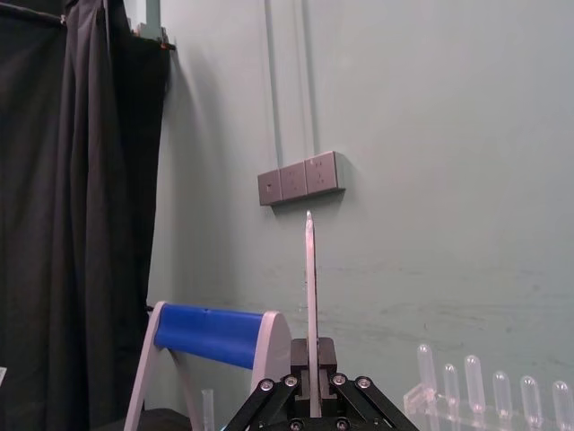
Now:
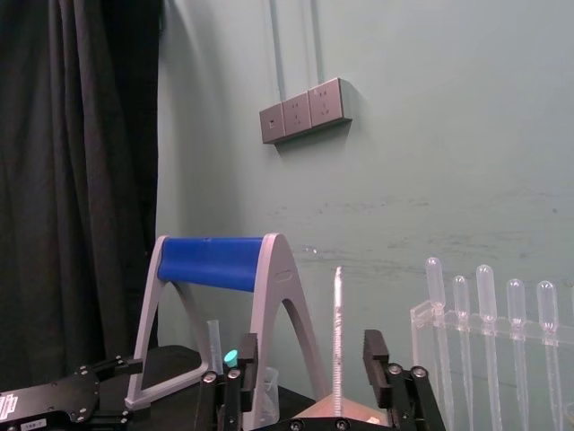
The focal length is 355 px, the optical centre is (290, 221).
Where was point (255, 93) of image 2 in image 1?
[253, 157]
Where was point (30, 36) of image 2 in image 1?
[44, 96]
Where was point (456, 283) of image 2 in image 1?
[447, 371]
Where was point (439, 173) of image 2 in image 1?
[428, 245]
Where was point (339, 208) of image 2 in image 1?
[332, 272]
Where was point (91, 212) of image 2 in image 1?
[88, 267]
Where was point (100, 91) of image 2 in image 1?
[106, 151]
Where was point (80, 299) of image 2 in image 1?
[67, 356]
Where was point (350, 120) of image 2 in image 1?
[343, 190]
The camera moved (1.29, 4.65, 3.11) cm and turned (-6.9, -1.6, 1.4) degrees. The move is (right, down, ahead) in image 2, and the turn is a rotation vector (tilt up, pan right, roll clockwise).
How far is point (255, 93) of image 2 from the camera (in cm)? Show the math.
Match in image 1: (253, 157)
Lens distortion: small
Without the rotation = (253, 157) rotated by (6.9, 1.6, -1.4) degrees = (260, 113)
Shift in y = 113 - 93 = 20 px
Pixels from centre = 113 - 221 = -108 px
Depth = (focal length · move down - pixels from centre · move ahead) / shift = (355 · 4.65 - (-108) · 3.11) / 20 = (1650.75 - (-335.88)) / 20 = 1986.63 / 20 = 99.3 cm
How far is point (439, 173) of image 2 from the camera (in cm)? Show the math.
Match in image 1: (428, 245)
Lens distortion: small
Without the rotation = (428, 245) rotated by (6.9, 1.6, -1.4) degrees = (440, 199)
Shift in y = 199 - 173 = 26 px
Pixels from centre = 199 - 221 = -22 px
Depth = (focal length · move down - pixels from centre · move ahead) / shift = (355 · 4.65 - (-22) · 3.11) / 26 = (1650.75 - (-68.42)) / 26 = 1719.17 / 26 = 66.1 cm
